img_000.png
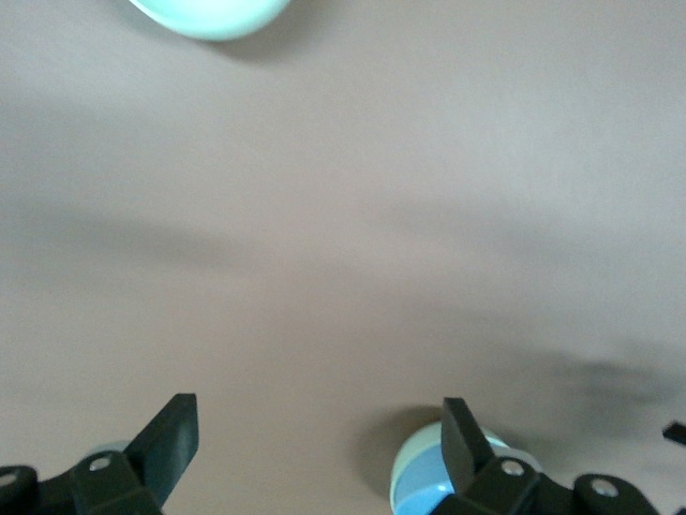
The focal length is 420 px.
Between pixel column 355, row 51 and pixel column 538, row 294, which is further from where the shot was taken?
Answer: Pixel column 538, row 294.
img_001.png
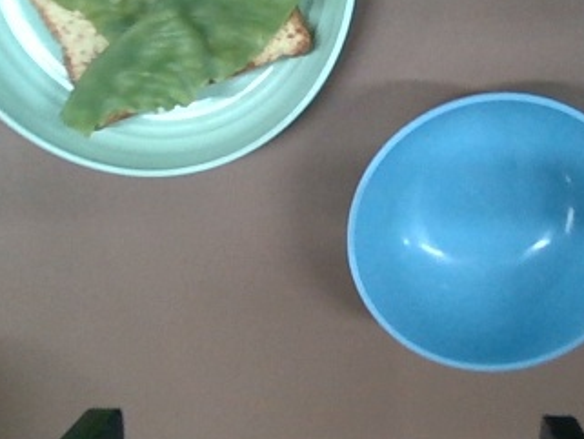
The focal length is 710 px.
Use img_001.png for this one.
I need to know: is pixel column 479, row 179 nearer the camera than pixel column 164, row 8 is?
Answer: No.
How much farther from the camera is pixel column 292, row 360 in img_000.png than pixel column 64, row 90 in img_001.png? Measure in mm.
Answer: 54 mm.
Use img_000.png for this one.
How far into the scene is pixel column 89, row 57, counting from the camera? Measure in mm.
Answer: 320 mm.
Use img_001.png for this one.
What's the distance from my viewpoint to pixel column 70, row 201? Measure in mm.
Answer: 390 mm.
